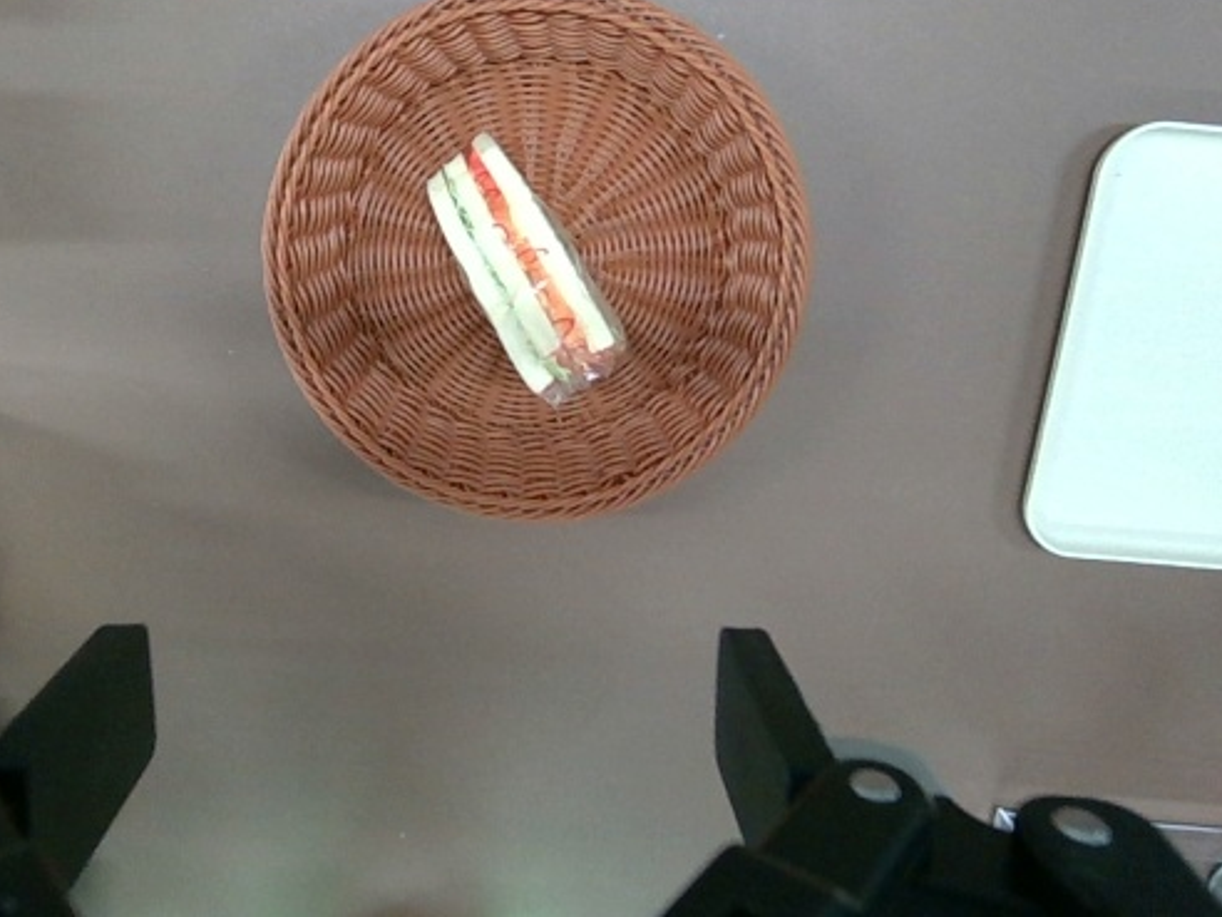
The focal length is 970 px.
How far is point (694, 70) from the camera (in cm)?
49.8
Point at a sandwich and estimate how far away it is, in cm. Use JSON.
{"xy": [525, 274], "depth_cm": 47.0}
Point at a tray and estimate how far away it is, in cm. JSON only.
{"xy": [1178, 349], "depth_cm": 57.3}
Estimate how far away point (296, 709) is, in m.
0.65
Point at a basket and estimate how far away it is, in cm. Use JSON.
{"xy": [363, 376], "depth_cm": 56.2}
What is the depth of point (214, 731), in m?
0.65
